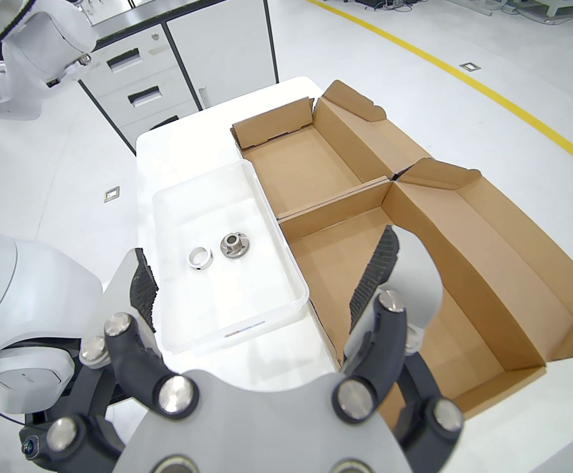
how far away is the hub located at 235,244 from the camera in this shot The depth of the hub located at 235,244 is 17.0 in.
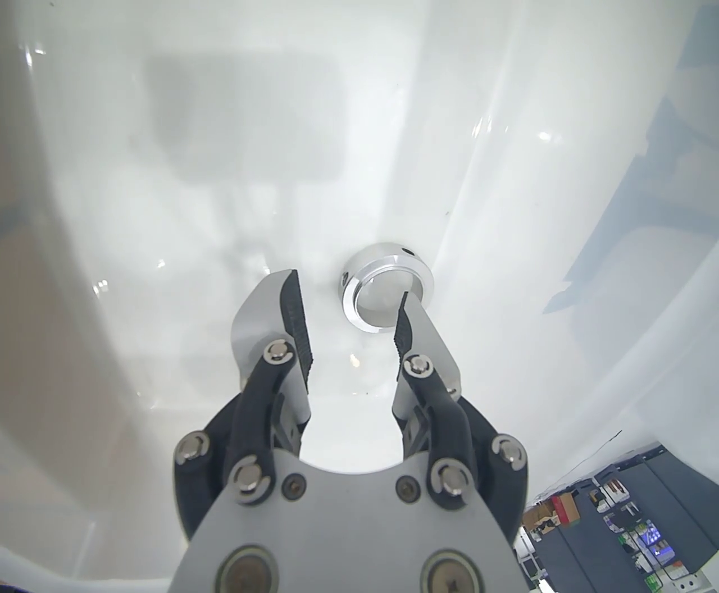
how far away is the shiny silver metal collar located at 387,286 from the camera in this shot The depth of the shiny silver metal collar located at 387,286 is 5.7 in.
